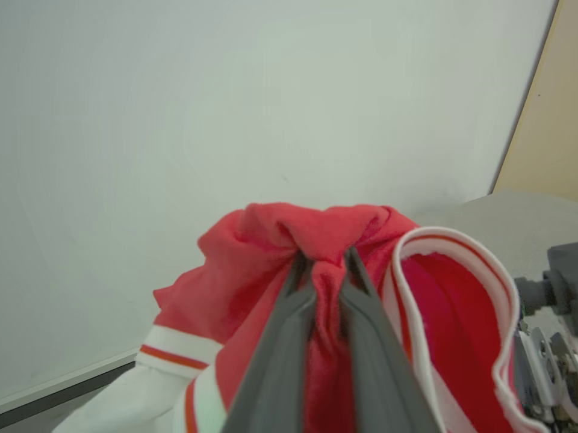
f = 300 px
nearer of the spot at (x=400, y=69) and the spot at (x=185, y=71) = the spot at (x=185, y=71)
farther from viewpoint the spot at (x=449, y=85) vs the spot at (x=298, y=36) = the spot at (x=449, y=85)
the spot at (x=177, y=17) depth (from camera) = 502 millimetres
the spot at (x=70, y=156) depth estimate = 493 millimetres
